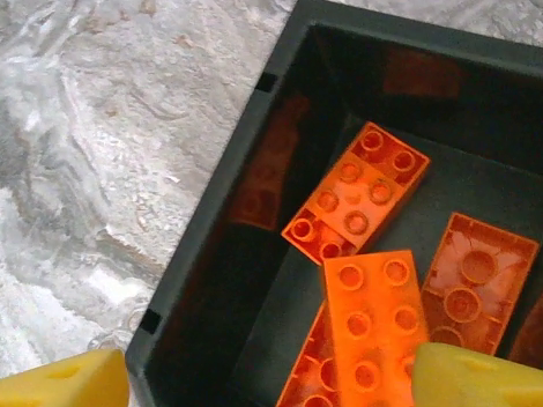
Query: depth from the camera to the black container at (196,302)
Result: 15.7 centimetres
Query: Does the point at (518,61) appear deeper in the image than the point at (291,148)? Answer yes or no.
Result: no
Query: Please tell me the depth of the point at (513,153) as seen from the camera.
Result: 17.9 centimetres
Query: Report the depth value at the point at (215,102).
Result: 25.5 centimetres
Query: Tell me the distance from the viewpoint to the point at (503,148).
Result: 17.9 centimetres
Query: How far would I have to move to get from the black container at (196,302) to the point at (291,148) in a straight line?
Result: 6.8 centimetres
